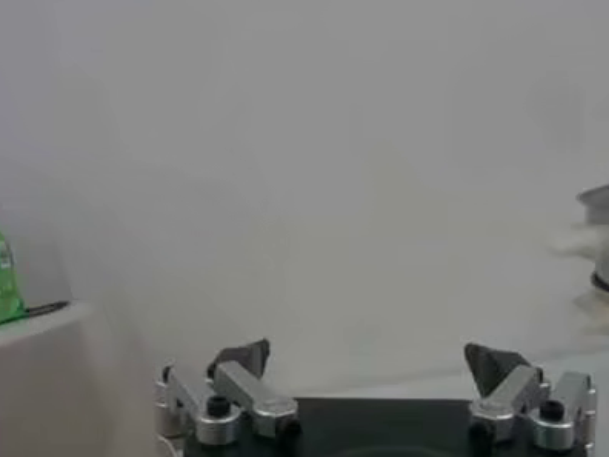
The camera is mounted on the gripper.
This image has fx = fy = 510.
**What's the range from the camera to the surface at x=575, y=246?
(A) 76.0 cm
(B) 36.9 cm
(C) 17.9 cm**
B

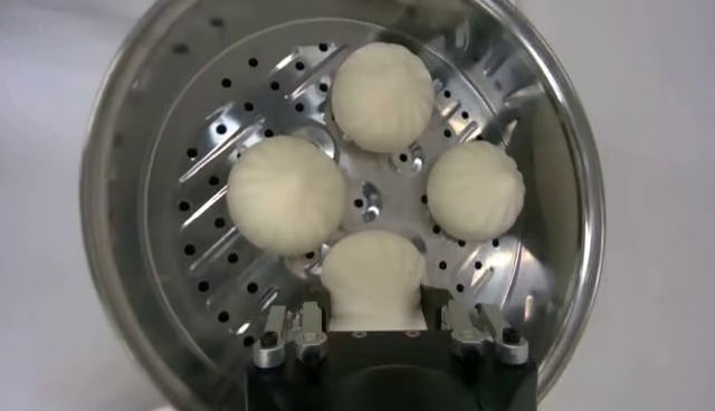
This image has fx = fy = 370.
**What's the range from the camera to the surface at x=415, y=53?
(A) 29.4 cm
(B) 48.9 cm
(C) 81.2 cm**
A

